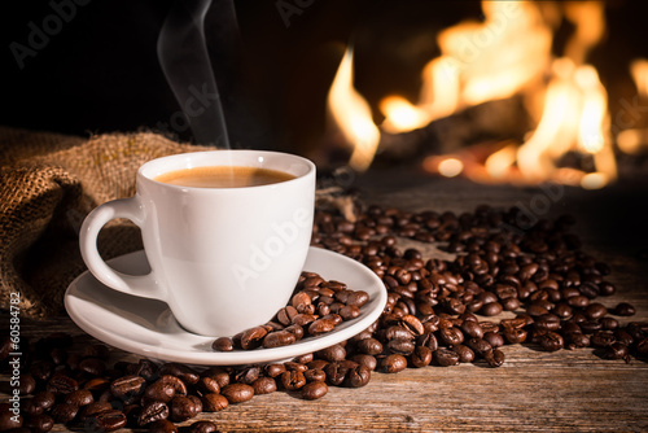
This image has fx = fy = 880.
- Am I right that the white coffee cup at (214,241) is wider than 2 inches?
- Yes
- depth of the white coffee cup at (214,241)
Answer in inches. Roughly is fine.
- Approx. 15 inches
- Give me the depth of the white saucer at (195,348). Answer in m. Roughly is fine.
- Approx. 0.40 meters
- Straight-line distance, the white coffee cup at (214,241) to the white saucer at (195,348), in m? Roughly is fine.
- Approx. 0.05 meters
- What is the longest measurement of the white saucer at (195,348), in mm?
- Approx. 142 millimeters
